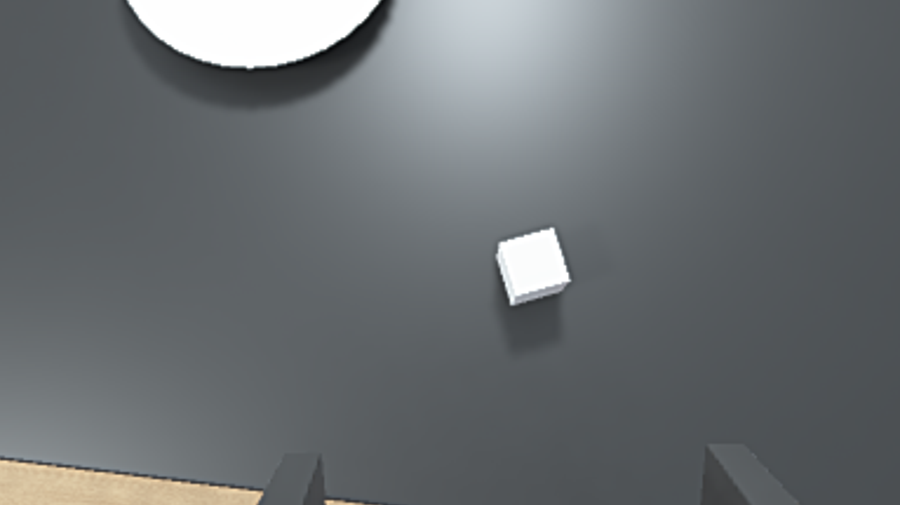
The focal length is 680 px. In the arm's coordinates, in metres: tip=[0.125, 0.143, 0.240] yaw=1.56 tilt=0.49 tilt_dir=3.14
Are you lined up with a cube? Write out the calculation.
Cube: at (532, 266)
Spot straight below the gripper: (473, 449)
Error right in the picture ≈ 0.037 m
Error up in the picture ≈ 0.104 m
Picture right, in the arm's axes = (cos(yaw), sin(yaw)) = (cos(1.56), sin(1.56)) = (0.011, 1.000)
Picture up, in the arm's axes = (-sin(yaw), cos(yaw)) = (-1.000, 0.011)
Move = error right × picture right + error up × picture up = 0.037 × (0.011, 1.000) + 0.104 × (-1.000, 0.011) = (-0.104, 0.038) m
New position = tip + move = (0.125, 0.143) + (-0.104, 0.038) = (0.021, 0.181) m
Distance to move = √((-0.104)² + 0.038²) = 0.111 m
Lined up (within 0.02 m)? 0.111 ≥ 0.02, so no
